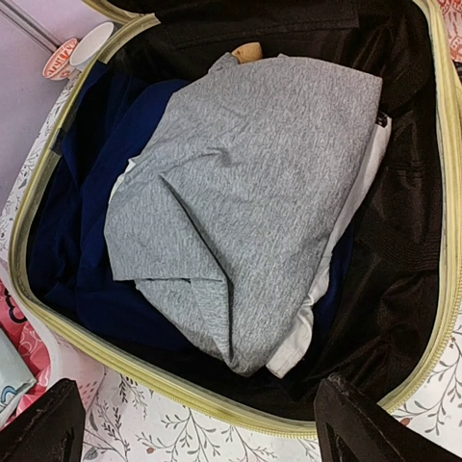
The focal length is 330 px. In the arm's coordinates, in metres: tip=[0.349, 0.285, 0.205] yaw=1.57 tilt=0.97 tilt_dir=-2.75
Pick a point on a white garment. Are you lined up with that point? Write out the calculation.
White garment: pixel (309, 327)
Going straight down, the gripper lands at: (307, 373)
Gap right in the picture ≈ 0.012 m
Gap up in the picture ≈ 0.032 m
Picture right, in the arm's axes = (cos(yaw), sin(yaw)) = (cos(1.57), sin(1.57)) = (0.001, 1.000)
Picture up, in the arm's axes = (-sin(yaw), cos(yaw)) = (-1.000, 0.001)
Move = gap right × picture right + gap up × picture up = 0.012 × (0.001, 1.000) + 0.032 × (-1.000, 0.001) = (-0.032, 0.012) m
New position = tip + move = (0.349, 0.285) + (-0.032, 0.012) = (0.317, 0.297) m
Distance to move = √((-0.032)² + 0.012²) = 0.034 m
Lined up (within 0.02 m)? 0.034 ≥ 0.02, so no
